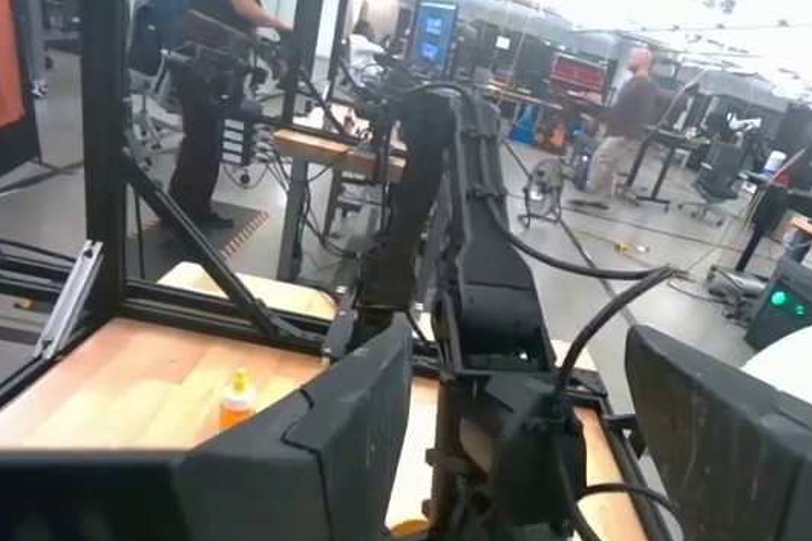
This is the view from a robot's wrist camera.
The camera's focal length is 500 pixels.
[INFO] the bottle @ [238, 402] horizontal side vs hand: Left
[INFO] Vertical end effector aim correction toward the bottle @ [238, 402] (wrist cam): Down
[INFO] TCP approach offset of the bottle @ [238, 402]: 12 inches
